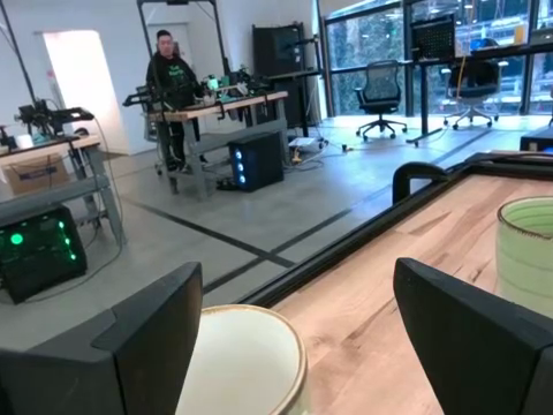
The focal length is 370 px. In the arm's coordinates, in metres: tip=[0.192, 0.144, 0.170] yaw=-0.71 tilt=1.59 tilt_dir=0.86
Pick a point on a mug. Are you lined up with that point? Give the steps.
Mug: pixel (543, 281)
Going straight down, the gripper lands: below the picture
Gap right in the picture ≈ 0.195 m
Gap up in the picture ≈ 0.155 m
Picture right, in the arm's axes = (cos(yaw), sin(yaw)) = (cos(-0.71), sin(-0.71)) = (0.758, -0.652)
Picture up, in the arm's axes = (-sin(yaw), cos(yaw)) = (0.652, 0.758)
Move = gap right · picture right + gap up · picture up = 0.195 · (0.758, -0.652) + 0.155 · (0.652, 0.758) = (0.249, -0.010) m
Target = tip + move = (0.192, 0.144) + (0.249, -0.010) = (0.441, 0.134) m
Distance to move = √(0.249² + (-0.010)²) = 0.249 m
Lined up (within 0.02 m)? 0.249 ≥ 0.02, so no
